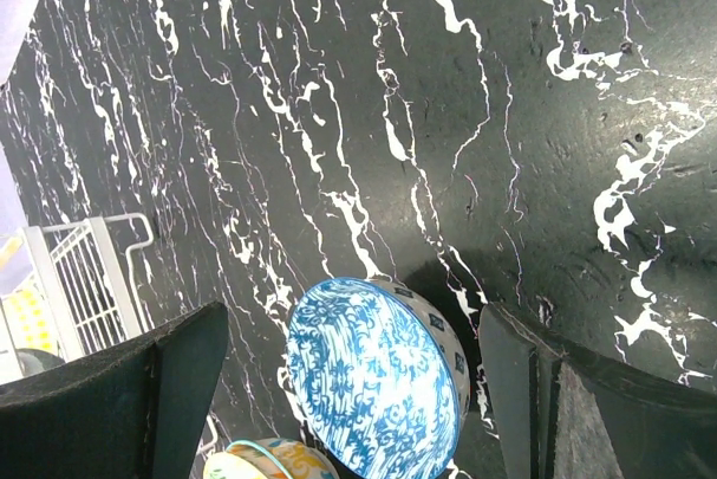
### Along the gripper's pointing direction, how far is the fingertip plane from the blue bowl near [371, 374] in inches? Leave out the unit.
2.0

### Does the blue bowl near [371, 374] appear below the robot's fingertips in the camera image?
yes

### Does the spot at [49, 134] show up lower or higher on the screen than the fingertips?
higher

